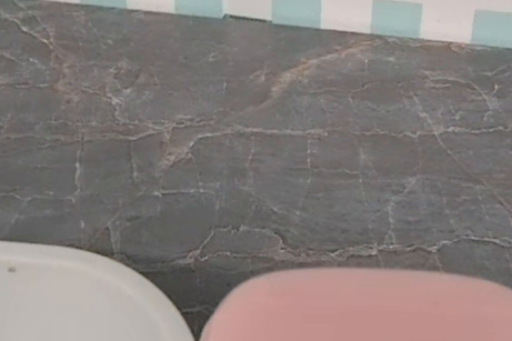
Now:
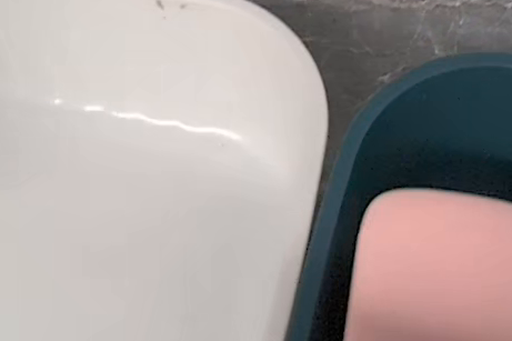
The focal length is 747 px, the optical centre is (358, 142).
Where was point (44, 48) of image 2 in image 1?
out of view
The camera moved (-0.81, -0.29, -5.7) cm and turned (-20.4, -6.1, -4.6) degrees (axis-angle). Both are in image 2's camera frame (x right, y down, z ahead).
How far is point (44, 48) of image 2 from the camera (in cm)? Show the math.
Match in image 1: out of view, so can't triangulate
Depth ≈ 29.4 cm
